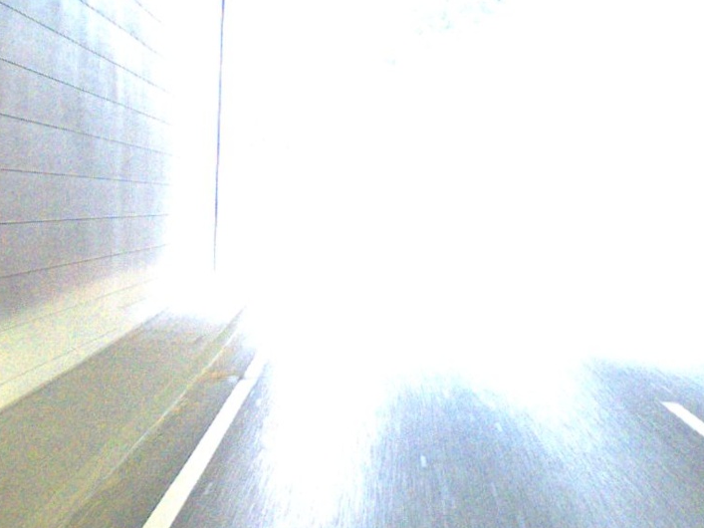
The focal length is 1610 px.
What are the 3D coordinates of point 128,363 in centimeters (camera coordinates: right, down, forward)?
(-168, 71, 1235)

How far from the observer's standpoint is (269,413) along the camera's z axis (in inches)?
430

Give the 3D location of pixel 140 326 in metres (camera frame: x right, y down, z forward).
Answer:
(-1.93, 0.54, 14.91)

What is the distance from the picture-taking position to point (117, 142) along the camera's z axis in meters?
13.3

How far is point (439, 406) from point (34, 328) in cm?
279

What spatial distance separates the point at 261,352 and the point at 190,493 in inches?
259

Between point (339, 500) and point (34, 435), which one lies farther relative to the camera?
point (34, 435)

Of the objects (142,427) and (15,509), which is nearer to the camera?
(15,509)

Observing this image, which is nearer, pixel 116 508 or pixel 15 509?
pixel 15 509

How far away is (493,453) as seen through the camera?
9.32 meters

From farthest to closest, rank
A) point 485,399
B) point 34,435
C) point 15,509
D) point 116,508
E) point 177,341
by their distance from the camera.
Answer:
point 177,341
point 485,399
point 34,435
point 116,508
point 15,509

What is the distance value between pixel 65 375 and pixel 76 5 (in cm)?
245

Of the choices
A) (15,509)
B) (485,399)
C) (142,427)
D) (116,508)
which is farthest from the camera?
(485,399)

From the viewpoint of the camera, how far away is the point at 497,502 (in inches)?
308

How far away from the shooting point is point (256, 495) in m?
8.13

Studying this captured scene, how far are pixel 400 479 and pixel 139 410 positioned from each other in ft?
7.02

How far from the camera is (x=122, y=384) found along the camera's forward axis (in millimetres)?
11183

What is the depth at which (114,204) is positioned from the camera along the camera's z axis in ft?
43.3

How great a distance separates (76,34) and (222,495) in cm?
438

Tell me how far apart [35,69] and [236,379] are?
11.8 ft

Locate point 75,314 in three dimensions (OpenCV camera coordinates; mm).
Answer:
(-1963, 336, 11616)

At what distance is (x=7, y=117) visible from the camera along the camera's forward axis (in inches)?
367

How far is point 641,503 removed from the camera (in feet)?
25.5
